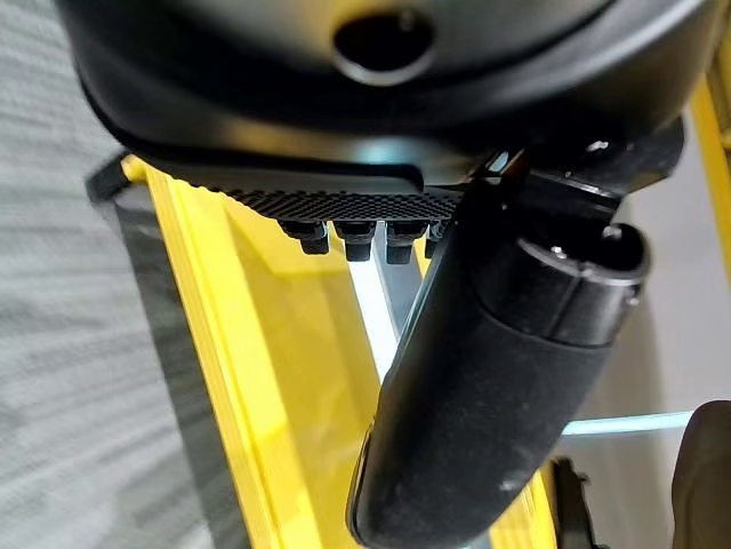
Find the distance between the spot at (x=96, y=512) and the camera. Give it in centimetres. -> Depth: 48.6 cm.
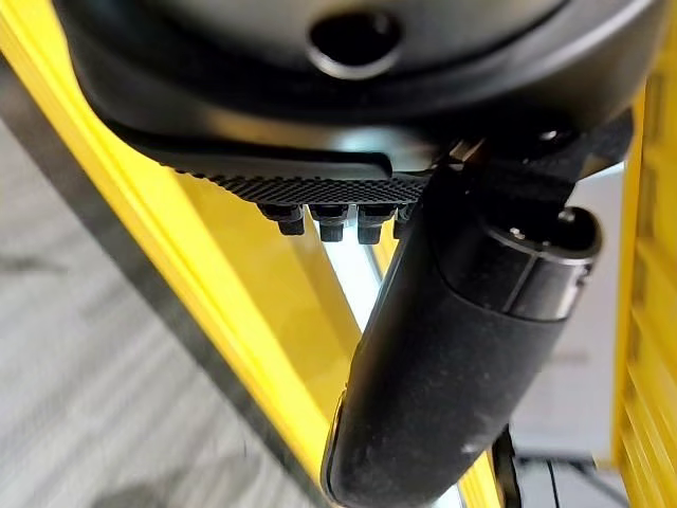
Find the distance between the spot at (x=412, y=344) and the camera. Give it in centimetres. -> Depth: 6.3 cm.
